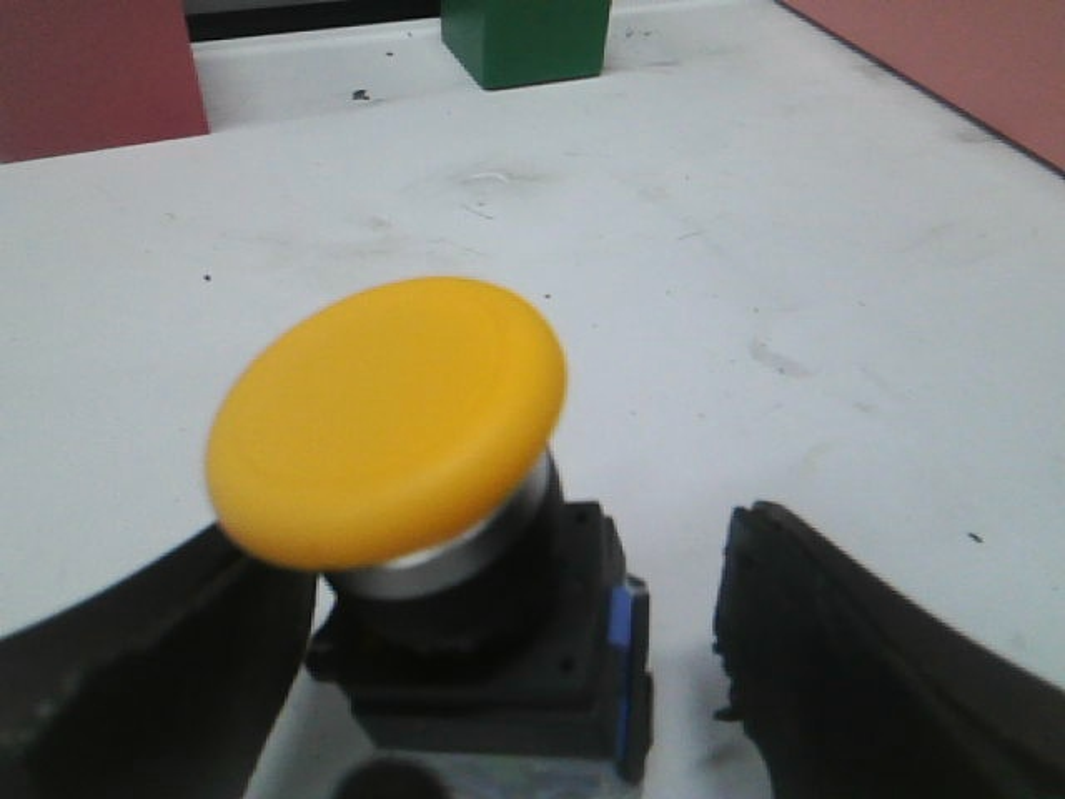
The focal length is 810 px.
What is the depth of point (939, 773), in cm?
7.0
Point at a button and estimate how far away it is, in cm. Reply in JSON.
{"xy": [396, 415], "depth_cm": 8.9}
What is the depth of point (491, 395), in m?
0.089
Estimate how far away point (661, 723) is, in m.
0.136
